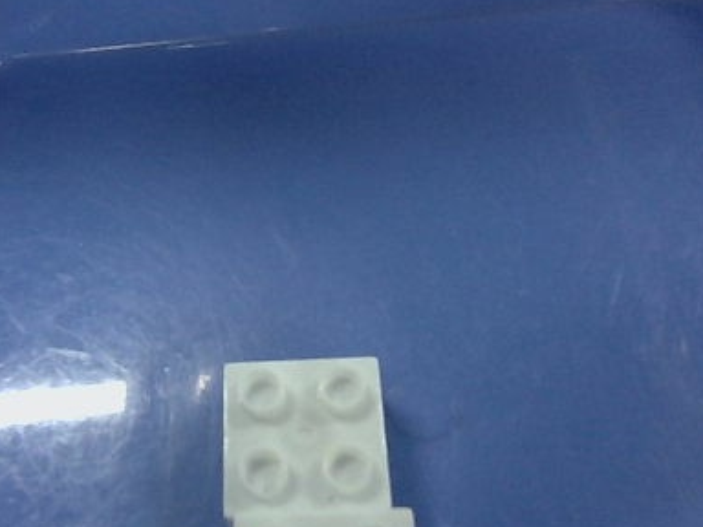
Query: Which is nearer to the camera, would you say: the free block located at (304, 430) or point (572, 141)?
Result: The free block located at (304, 430)
Query: Point (427, 515) is how far from the camera? Roughly is fine.
Result: Around 180 mm
Query: From this vantage point, how far off is point (101, 397)? Roughly is fine.
Result: Around 190 mm
Query: Quick one: point (445, 101) nearer the lens than point (246, 441)?
Result: No
Query: What's the camera's distance to point (603, 279)? Roughly is fine.
Result: Around 209 mm
Query: camera to point (284, 147) distance pls
Roughly is fine.
Result: Around 226 mm
Query: How far off is point (603, 279) from the free block located at (304, 430)? Roughly is fine.
Result: Around 86 mm
